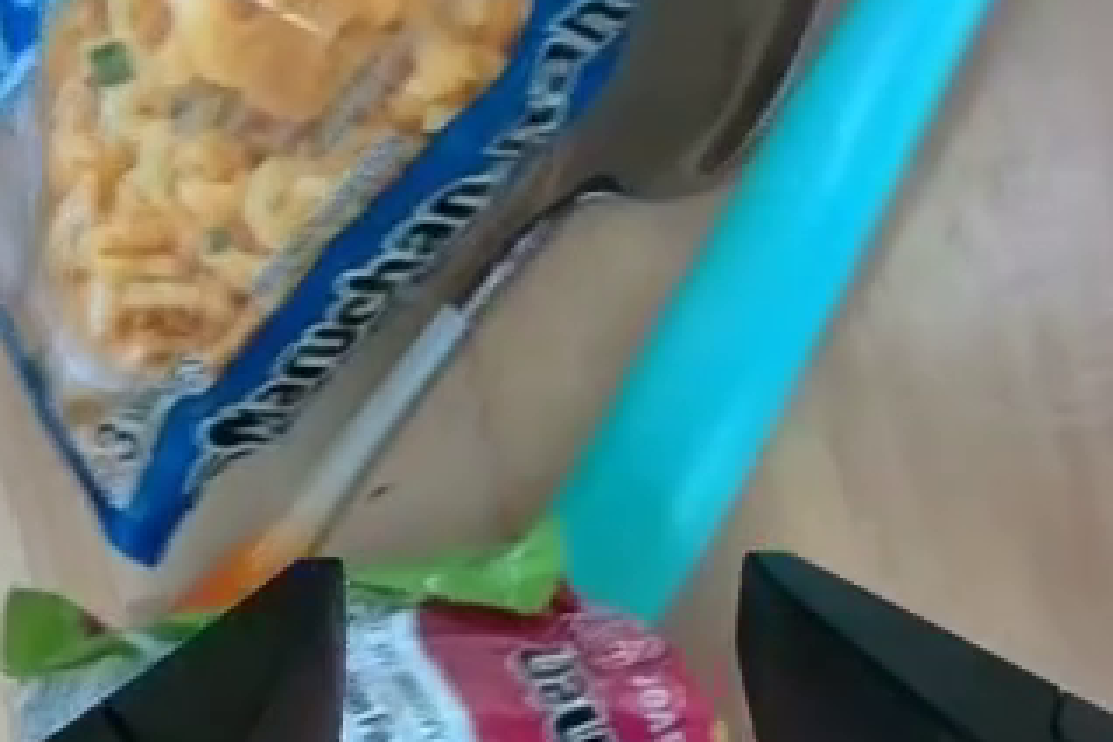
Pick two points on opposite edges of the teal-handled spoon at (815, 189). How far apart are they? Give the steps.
Real span ≈ 1.6 cm
Endpoints: (754, 156), (883, 226)
Span in pixels = √((883 − 754)² + (226 − 156)²) = 147 px
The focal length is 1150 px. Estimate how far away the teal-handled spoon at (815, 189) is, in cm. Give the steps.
Depth = focal length × real span / span in pixels = 1150 × 1.6 / 147 = 12.5 cm
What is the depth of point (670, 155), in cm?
13.9
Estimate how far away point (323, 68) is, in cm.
11.2
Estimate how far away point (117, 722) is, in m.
0.072
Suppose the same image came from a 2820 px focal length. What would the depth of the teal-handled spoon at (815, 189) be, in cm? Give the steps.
Depth = focal length × real span / span in pixels = 2820 × 1.6 / 147 = 30.7 cm
